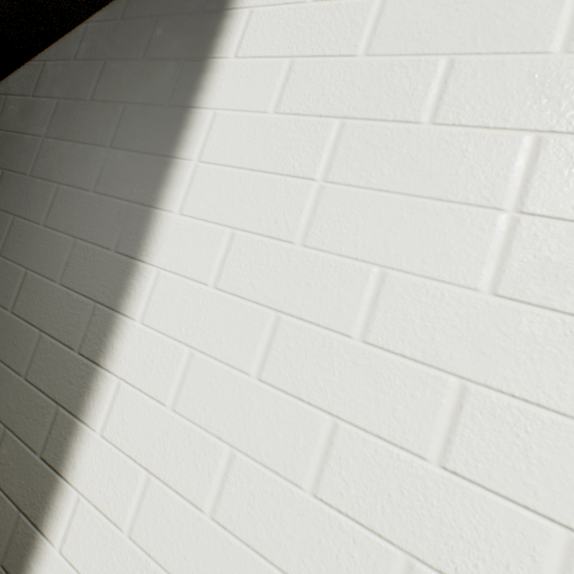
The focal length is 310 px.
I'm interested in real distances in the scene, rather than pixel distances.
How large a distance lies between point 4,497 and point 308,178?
1350mm

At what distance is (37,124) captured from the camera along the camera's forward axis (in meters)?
1.24

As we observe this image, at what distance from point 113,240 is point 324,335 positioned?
75 cm

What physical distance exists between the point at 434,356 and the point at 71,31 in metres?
1.81

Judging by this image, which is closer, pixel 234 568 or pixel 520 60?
pixel 520 60

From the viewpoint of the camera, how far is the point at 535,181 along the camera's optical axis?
58 cm

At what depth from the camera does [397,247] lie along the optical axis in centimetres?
65

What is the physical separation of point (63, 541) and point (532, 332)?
1.27 m

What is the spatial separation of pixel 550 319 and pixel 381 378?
315mm

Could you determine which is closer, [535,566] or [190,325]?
[535,566]

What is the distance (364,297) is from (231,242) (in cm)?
37

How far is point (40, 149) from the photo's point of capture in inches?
47.4

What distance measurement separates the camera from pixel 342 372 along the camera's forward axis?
2.16 feet

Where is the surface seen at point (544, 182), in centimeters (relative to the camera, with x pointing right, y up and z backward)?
(49, 20, -57)

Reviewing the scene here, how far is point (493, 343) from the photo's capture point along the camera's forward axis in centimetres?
57

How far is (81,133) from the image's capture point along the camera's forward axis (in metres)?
1.12

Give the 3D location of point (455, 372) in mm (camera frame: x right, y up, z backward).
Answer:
(320, -162, -583)

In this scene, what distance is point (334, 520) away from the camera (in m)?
0.62

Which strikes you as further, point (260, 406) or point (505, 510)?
point (260, 406)

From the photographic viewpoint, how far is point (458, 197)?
624 mm

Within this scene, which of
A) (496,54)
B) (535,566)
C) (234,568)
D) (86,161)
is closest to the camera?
(535,566)

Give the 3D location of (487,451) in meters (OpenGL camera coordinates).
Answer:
(0.36, -0.29, -0.55)

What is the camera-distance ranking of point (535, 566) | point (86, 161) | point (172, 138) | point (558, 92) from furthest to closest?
point (86, 161) > point (172, 138) > point (558, 92) > point (535, 566)
